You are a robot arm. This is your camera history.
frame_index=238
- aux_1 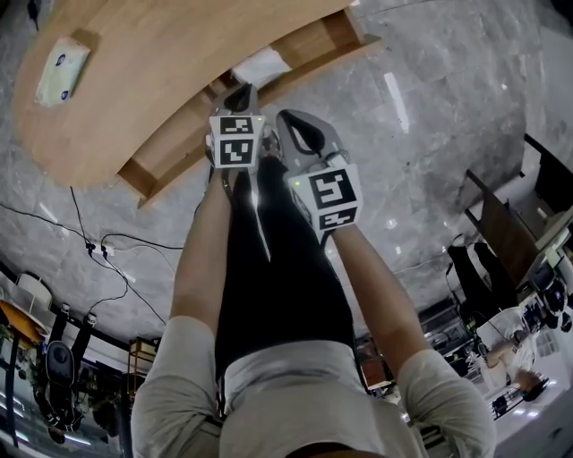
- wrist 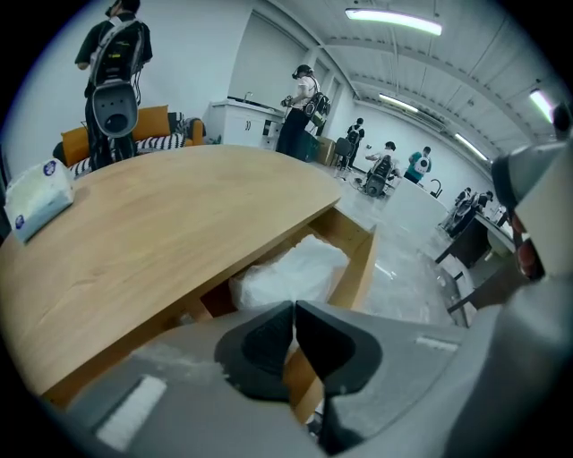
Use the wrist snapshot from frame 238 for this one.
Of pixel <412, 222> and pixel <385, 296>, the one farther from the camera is pixel <412, 222>.
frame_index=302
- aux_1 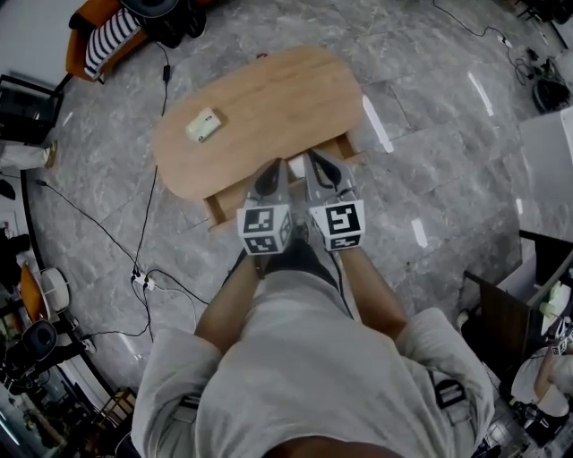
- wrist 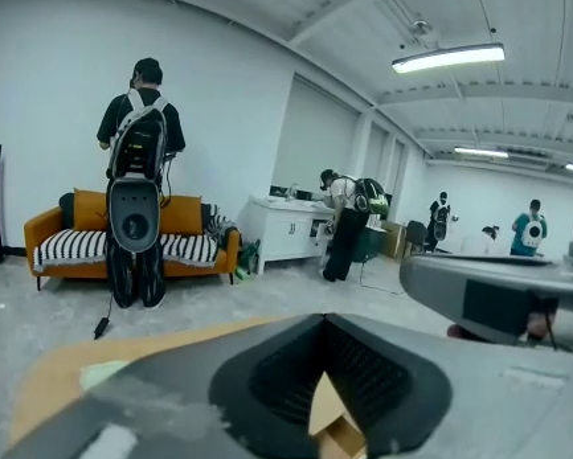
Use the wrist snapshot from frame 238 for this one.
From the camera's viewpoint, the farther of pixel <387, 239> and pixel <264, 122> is pixel <264, 122>.
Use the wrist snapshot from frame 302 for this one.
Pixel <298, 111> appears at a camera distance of 2.36 m.
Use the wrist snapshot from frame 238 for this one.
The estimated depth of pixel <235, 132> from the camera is 1.34 m.
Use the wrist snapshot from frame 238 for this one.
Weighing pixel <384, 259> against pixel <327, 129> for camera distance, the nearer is pixel <384, 259>.
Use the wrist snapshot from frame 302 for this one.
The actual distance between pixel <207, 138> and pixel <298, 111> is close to 1.25 m.
